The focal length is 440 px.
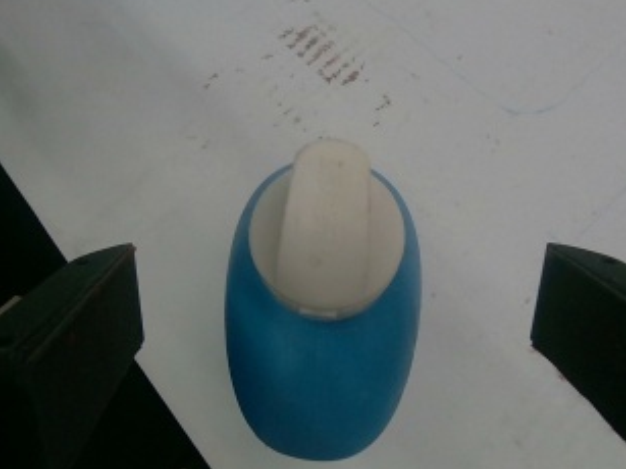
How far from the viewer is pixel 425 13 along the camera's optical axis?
33.5 cm

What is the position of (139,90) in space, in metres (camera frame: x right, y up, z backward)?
(-0.131, 0.108, -0.329)

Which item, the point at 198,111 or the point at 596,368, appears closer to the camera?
the point at 596,368

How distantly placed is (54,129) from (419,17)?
28.6cm

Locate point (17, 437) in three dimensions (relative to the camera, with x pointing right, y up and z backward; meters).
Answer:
(-0.041, -0.028, -0.060)

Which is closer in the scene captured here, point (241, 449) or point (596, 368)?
point (596, 368)

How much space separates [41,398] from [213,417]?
222 mm

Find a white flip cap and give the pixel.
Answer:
(329, 221)

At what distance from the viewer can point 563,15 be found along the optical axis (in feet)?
1.079

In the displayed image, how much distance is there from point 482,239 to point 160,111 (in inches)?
9.51

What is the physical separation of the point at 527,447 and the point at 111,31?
0.406 meters

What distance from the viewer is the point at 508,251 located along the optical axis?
0.914ft

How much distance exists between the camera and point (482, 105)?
31.0 centimetres

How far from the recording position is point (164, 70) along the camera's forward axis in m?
0.333

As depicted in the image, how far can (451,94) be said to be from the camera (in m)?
0.313

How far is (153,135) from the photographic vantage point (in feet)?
1.041

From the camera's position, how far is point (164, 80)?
330 mm

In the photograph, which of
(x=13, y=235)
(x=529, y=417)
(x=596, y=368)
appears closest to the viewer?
(x=596, y=368)
